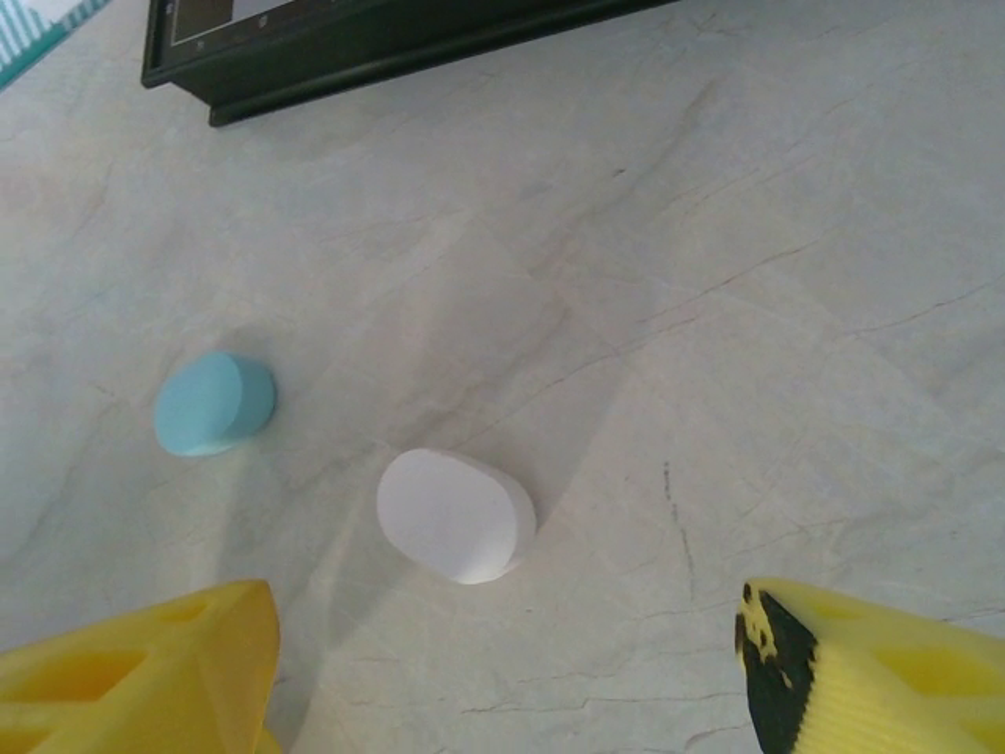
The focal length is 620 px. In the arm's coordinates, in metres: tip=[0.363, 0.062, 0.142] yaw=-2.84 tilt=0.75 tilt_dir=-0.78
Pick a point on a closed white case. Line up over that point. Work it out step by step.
Closed white case: pixel (456, 514)
Going straight down, the gripper lands at: (661, 546)
Error right in the picture ≈ -0.065 m
Error up in the picture ≈ 0.012 m
Picture right, in the arm's axes = (cos(yaw), sin(yaw)) = (cos(-2.84), sin(-2.84)) = (-0.955, -0.297)
Picture up, in the arm's axes = (-sin(yaw), cos(yaw)) = (0.297, -0.955)
Move = error right · picture right + error up · picture up = -0.065 · (-0.955, -0.297) + 0.012 · (0.297, -0.955) = (0.066, 0.008) m
Target = tip + move = (0.363, 0.062) + (0.066, 0.008) = (0.429, 0.070) m
Length of the move = √(0.066² + 0.008²) = 0.066 m
Lined up before the move (within 0.02 m)? 0.066 ≥ 0.02, so no
